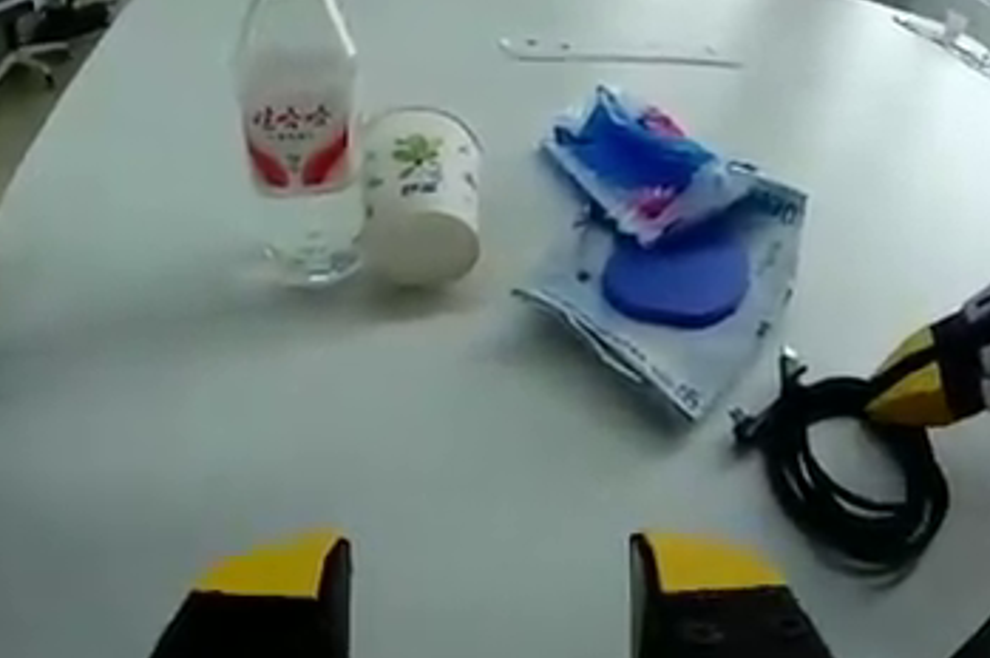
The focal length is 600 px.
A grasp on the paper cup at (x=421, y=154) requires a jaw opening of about 2.2 inches.
